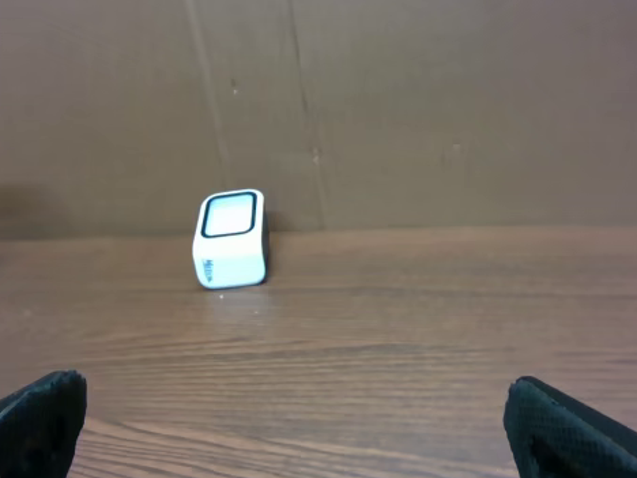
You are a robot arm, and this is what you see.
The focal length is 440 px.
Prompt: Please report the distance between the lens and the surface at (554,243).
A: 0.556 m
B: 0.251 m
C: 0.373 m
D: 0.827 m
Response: A

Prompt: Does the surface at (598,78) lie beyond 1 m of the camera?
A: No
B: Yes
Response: A

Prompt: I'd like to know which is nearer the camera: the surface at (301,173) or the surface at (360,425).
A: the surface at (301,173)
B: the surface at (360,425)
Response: B

